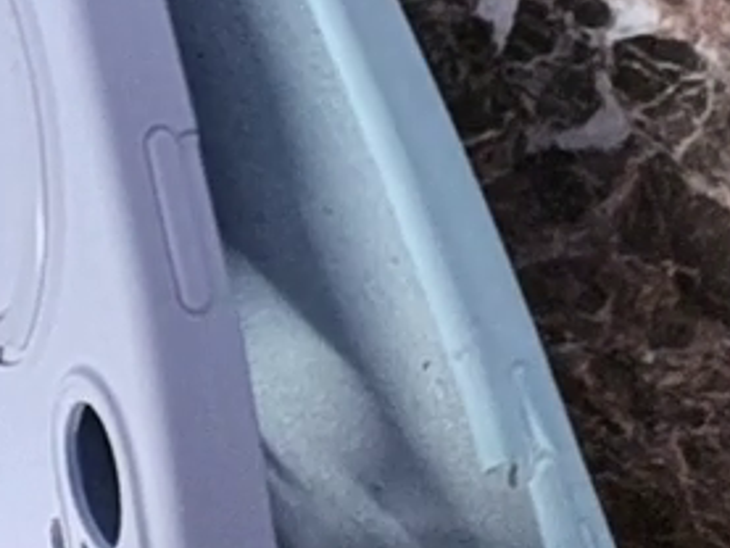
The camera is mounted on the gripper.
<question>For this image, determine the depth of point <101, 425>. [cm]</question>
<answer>Roughly 7.7 centimeters</answer>
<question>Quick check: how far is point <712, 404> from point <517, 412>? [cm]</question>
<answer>Roughly 2.8 centimeters</answer>
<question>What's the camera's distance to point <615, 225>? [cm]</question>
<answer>Roughly 8.9 centimeters</answer>
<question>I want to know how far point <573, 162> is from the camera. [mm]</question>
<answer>Roughly 91 millimeters</answer>
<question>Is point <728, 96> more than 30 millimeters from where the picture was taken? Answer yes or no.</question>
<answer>Yes</answer>
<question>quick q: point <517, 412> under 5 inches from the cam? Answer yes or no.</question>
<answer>Yes</answer>
